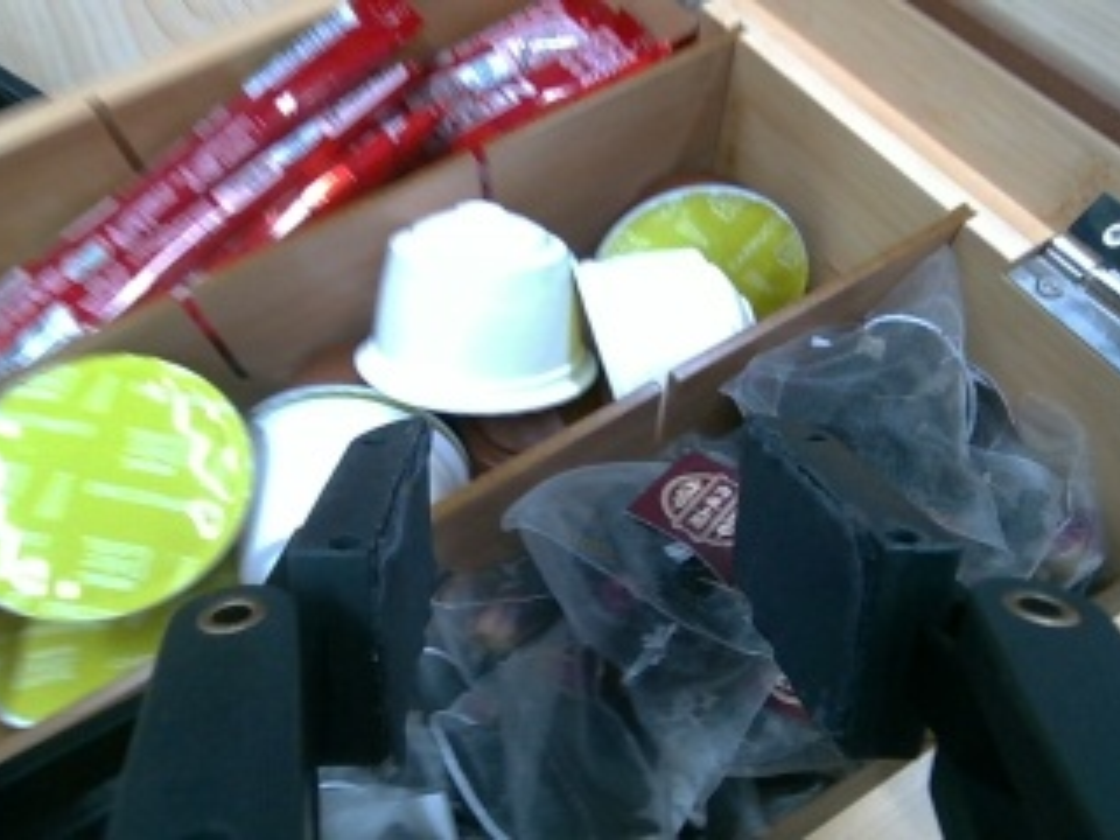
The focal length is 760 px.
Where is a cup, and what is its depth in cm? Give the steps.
Position in the image: (474, 351)
Edge pixels: (384, 284), (582, 342)
Apparent size = √((582 − 384)² + (342 − 284)²) = 206 px
True size ≈ 4.2 cm
Distance = focal length × true size / apparent size = 760 × 4.2 / 206 = 15.5 cm
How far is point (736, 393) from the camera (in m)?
0.134
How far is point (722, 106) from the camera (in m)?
0.188
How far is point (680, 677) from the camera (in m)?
0.125
